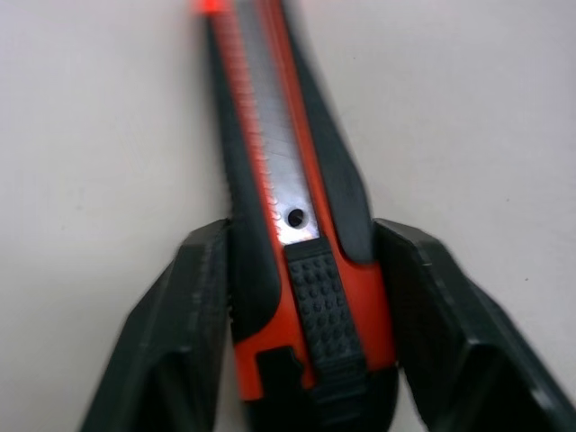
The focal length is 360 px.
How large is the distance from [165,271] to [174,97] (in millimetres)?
59

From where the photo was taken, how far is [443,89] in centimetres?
11.2

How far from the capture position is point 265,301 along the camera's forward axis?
82mm

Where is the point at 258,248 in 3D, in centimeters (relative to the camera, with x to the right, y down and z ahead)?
(-0.7, 0.8, 8.6)

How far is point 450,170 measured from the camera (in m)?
0.10

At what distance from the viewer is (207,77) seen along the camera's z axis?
0.10 metres

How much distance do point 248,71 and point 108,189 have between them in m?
0.05

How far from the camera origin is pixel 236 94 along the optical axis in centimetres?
9.6

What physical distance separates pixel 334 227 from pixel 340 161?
0.02m

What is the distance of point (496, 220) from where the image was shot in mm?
102

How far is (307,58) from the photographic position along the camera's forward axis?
106mm

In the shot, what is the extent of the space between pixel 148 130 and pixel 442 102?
9.1 centimetres

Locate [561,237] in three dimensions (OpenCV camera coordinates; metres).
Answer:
(0.080, 0.007, 0.102)

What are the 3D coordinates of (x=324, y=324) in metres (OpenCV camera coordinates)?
(0.008, 0.025, 0.080)

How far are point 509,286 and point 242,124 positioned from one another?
8.6cm

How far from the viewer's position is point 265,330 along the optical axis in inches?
3.17

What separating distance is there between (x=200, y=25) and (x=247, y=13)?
17 mm

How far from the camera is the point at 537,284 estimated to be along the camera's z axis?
0.10 m

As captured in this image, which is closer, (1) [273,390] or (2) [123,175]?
(1) [273,390]

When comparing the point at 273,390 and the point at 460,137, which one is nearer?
the point at 273,390
